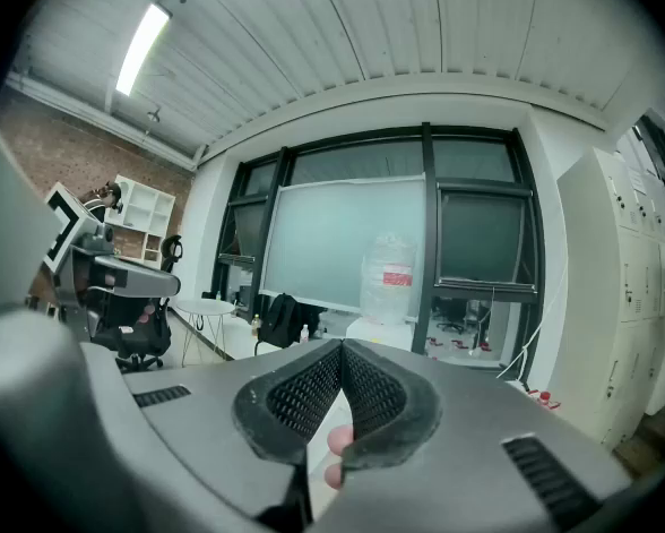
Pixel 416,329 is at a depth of 115.0 centimeters.
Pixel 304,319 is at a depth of 167.2 centimeters.
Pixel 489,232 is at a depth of 106.5 centimeters.
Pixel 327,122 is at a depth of 146.8 centimeters.
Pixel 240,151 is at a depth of 204.5 centimeters.
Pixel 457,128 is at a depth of 109.6 centimeters.
